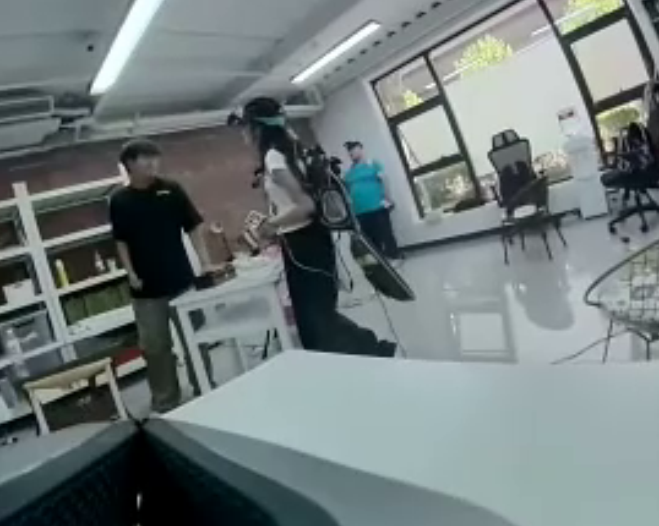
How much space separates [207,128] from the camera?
440.4 cm

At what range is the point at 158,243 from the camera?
207.0cm

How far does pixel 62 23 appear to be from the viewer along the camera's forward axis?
1.826 meters

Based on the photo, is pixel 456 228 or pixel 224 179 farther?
pixel 456 228

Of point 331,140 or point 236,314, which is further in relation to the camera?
point 331,140

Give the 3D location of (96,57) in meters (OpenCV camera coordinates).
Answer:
(-1.786, -1.796, 2.434)

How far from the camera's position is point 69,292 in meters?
2.553

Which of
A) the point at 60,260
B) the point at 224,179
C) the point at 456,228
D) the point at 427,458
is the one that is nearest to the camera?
the point at 427,458

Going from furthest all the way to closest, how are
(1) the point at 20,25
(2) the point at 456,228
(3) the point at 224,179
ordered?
1. (2) the point at 456,228
2. (3) the point at 224,179
3. (1) the point at 20,25

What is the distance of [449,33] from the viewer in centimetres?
460.8

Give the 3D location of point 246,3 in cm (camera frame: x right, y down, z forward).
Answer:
(-52.1, -224.6, 283.3)

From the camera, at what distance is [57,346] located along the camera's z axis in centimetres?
228.9

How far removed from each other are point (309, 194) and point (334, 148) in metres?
4.232

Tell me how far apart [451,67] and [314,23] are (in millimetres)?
2140

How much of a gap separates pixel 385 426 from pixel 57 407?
5.703 ft

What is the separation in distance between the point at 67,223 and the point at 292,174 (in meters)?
2.593

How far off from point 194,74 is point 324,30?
1.403m

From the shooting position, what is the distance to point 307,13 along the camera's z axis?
136.78 inches

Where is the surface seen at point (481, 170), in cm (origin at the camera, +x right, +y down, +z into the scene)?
(197.5, -112.5, 504.5)

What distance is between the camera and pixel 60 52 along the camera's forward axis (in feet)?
6.876

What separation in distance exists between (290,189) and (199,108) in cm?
339.1

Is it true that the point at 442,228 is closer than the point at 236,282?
No

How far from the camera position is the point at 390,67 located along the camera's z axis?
5.096 meters
